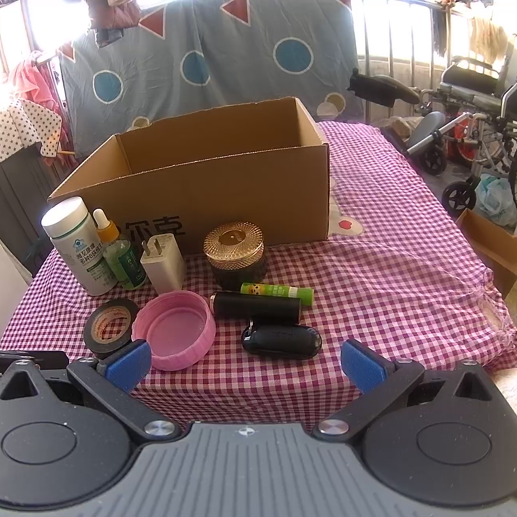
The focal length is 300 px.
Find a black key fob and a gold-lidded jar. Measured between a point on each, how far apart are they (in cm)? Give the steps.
Black key fob: at (279, 341), depth ≈ 22.2 cm
Gold-lidded jar: at (234, 246), depth ≈ 26.2 cm
Offset in the image plane ≈ 8.3 cm
Depth offset = 26.2 - 22.2 = 4.0 cm
Total distance = sqrt(offset in the image plane^2 + depth offset^2) = sqrt(8.3^2 + 4.0^2) = 9.2 cm
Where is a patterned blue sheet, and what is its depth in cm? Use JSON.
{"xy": [197, 54], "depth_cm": 124.9}
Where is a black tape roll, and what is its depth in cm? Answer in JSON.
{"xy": [122, 308], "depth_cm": 27.3}
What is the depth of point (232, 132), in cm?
42.4
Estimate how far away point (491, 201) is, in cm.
88.9
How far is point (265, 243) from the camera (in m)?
0.316
